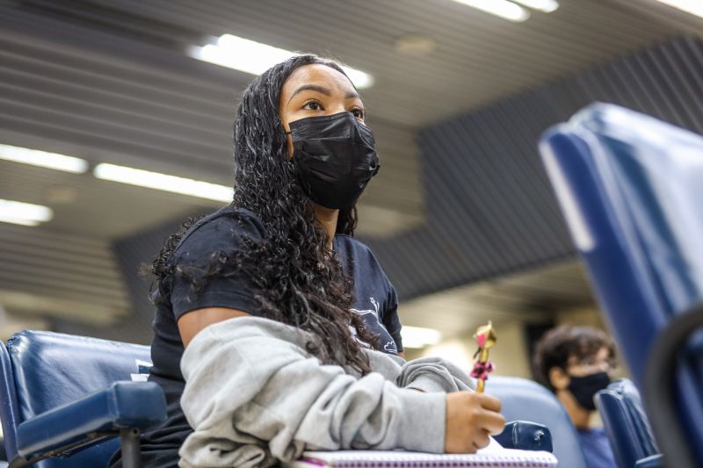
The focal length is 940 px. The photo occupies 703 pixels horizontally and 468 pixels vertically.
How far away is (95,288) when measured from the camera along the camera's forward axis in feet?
46.7

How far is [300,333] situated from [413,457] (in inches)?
12.7

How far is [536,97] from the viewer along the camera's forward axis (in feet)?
31.8

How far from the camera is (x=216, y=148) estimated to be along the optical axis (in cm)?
1020

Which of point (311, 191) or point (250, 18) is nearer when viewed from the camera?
point (311, 191)

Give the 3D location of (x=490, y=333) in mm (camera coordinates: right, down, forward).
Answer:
(214, 153, 1444)

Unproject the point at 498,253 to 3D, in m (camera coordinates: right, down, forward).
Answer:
(1.82, 0.24, 11.63)

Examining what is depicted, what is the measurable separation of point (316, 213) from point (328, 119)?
7.9 inches

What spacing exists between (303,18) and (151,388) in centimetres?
685

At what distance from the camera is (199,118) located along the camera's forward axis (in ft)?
31.5

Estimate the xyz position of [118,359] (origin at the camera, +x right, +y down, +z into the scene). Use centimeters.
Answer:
(-53, 29, 215)

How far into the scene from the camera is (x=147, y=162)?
10336 mm

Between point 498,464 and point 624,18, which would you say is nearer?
point 498,464

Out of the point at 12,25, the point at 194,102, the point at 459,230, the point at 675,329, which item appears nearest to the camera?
the point at 675,329

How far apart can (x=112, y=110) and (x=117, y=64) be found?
83 centimetres

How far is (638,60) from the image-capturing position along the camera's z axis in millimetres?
9008

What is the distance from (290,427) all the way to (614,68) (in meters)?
8.45

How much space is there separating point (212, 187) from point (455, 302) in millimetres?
5080

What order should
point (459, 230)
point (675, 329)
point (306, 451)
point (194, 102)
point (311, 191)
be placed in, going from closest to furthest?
point (675, 329)
point (306, 451)
point (311, 191)
point (194, 102)
point (459, 230)

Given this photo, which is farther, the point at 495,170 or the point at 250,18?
the point at 495,170

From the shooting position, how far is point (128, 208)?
1211cm

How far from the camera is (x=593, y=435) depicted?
3.95 m

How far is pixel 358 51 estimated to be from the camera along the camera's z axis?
8734mm
